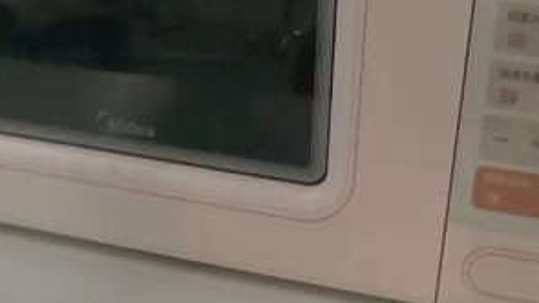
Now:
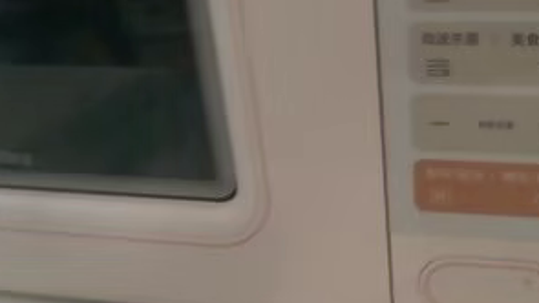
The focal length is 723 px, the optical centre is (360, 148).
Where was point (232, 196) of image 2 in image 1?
[321, 181]
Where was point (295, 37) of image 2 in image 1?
[401, 60]
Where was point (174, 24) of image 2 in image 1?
[304, 38]
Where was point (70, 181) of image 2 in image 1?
[184, 155]
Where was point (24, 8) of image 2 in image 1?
[184, 10]
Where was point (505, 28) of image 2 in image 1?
out of view
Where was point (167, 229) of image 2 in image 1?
[260, 202]
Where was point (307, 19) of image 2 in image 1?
[414, 47]
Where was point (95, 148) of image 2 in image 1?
[213, 130]
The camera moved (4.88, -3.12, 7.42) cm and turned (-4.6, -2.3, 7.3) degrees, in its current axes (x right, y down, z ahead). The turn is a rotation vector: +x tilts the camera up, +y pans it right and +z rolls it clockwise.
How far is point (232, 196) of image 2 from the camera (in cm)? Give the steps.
Match in image 1: (321, 181)
Lens distortion: small
Corrected for the turn = (321, 181) rotated by (4.6, 2.3, -7.3) degrees = (351, 126)
Parallax in x = 351 - 232 = 119 px
Pixels from centre = 351 - 360 = -9 px
Depth = (focal length × move right - pixels from centre × move ahead) / parallax = (723 × 4.88 - (-9) × 7.42) / 119 = (3528.24 - (-66.78)) / 119 = 3595.02 / 119 = 30.2 cm
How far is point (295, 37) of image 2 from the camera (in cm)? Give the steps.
Match in image 1: (401, 60)
Lens distortion: small
Corrected for the turn = (401, 60) rotated by (4.6, 2.3, -7.3) degrees = (415, -6)
Parallax in x = 415 - 295 = 120 px
Pixels from centre = 415 - 360 = 55 px
Depth = (focal length × move right - pixels from centre × move ahead) / parallax = (723 × 4.88 - 55 × 7.42) / 120 = (3528.24 - 408.1) / 120 = 3120.14 / 120 = 26.0 cm
